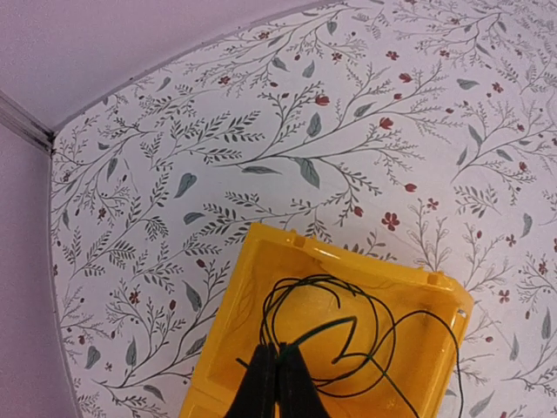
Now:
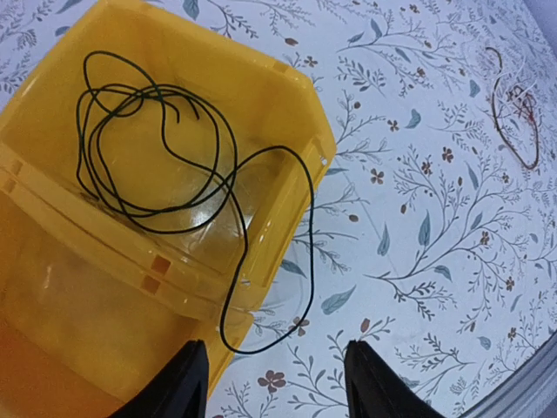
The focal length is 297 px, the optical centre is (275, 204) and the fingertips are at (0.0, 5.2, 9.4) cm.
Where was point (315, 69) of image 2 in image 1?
[438, 211]
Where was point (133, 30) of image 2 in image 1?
[290, 256]
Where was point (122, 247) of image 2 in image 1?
out of view
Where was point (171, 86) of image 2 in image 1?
[325, 278]
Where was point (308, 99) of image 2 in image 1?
[454, 293]
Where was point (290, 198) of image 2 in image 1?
[444, 364]
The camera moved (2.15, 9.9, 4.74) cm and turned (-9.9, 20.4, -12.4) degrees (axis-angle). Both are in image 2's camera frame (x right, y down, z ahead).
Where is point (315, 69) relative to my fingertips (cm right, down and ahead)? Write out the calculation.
In image 1: (438, 211)
Lens distortion: too large to triangulate
Depth ≈ 23.8 cm
Right of the camera ≈ 3.5 cm
Down from the camera ≈ -11.8 cm
Offset = (right, down, depth) − fingertips = (3.5, -11.8, 23.8) − (0.0, 5.2, 9.4) = (3.5, -17.0, 14.4) cm
Between the fingers? no
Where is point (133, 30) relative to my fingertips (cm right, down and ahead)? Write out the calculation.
In image 1: (290, 256)
Lens distortion: too large to triangulate
Depth ≈ 14.3 cm
Right of the camera ≈ -8.5 cm
Down from the camera ≈ -10.4 cm
Offset = (right, down, depth) − fingertips = (-8.5, -10.4, 14.3) − (0.0, 5.2, 9.4) = (-8.5, -15.6, 4.9) cm
Between the fingers? no
